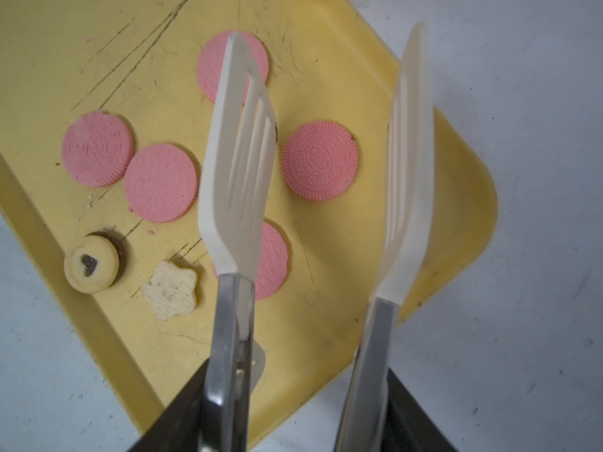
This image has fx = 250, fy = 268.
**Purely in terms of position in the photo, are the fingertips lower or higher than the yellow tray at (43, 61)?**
The fingertips are lower in the photo.

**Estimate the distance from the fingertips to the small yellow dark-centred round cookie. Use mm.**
The gap from the gripper tips to the small yellow dark-centred round cookie is around 128 mm.

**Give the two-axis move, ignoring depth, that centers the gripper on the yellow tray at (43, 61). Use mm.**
The horizontal and vertical correction to target the yellow tray is 158 mm left and 103 mm up.

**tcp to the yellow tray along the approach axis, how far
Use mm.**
Moving straight along its axis, the tool tip reaches the level of the yellow tray after 120 mm.

